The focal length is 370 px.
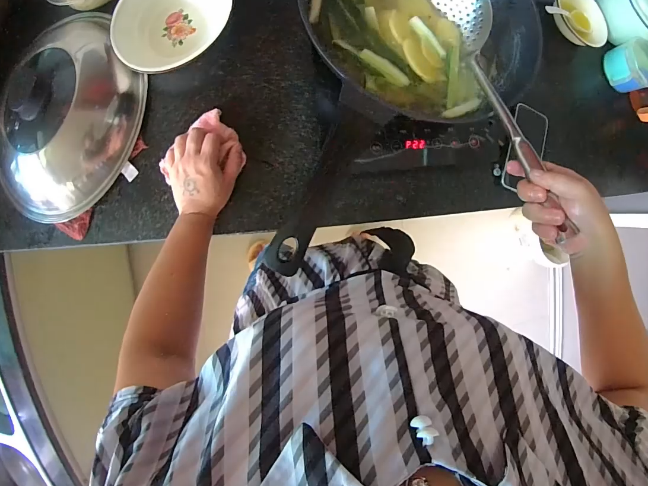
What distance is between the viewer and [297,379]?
0.21 meters

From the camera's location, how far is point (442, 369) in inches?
8.65

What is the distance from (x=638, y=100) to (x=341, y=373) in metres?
0.90

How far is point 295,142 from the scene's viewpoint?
517 millimetres

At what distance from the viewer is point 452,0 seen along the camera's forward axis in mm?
411

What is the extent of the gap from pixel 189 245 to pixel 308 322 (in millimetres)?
244

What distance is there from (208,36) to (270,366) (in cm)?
47.7

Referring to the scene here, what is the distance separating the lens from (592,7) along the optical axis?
0.51 meters

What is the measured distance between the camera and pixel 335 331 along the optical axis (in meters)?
0.23

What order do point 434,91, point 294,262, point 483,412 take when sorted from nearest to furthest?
1. point 483,412
2. point 294,262
3. point 434,91

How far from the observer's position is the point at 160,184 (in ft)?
1.62

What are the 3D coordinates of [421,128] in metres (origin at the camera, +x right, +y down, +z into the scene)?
(0.135, -0.161, 0.483)

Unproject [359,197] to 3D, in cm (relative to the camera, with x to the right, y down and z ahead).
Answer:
(5.3, -6.8, 54.0)

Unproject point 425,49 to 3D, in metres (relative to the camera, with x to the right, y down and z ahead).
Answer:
(0.126, -0.254, 0.416)

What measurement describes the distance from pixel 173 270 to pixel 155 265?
0.03 metres

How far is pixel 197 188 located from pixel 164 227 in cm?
9.6

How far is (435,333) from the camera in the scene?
9.54 inches

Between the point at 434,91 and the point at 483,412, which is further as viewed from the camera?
the point at 434,91

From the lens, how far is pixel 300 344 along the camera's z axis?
0.22m

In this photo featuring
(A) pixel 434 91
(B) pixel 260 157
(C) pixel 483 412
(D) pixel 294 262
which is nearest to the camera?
(C) pixel 483 412

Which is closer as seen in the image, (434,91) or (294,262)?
(294,262)

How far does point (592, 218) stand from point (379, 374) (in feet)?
0.86
